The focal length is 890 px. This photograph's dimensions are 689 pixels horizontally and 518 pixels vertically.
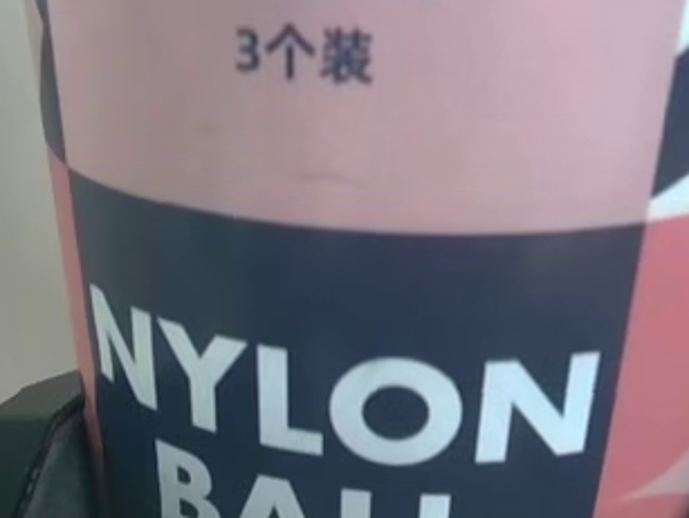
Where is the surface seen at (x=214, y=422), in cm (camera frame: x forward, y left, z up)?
(6.1, 0.9, -1.1)

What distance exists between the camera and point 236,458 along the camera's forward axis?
61 millimetres

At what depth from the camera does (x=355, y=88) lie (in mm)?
53

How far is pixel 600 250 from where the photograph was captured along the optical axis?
0.185ft

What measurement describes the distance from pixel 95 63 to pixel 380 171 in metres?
0.021

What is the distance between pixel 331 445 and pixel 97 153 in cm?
2.6

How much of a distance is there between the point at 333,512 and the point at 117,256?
23 mm

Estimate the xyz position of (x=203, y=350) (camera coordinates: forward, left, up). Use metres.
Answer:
(0.060, 0.010, -0.006)

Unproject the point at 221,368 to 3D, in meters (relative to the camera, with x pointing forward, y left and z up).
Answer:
(0.060, 0.008, -0.007)

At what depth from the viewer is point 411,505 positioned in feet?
0.194

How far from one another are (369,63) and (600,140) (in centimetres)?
1.5

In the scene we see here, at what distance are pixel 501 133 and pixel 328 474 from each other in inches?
0.98

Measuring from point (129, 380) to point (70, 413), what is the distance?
14mm

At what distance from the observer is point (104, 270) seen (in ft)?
0.208

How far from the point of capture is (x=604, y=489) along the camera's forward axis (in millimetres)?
62

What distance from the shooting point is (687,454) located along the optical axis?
6.6 centimetres

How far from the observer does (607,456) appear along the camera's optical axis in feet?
0.199

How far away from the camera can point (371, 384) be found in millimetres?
57
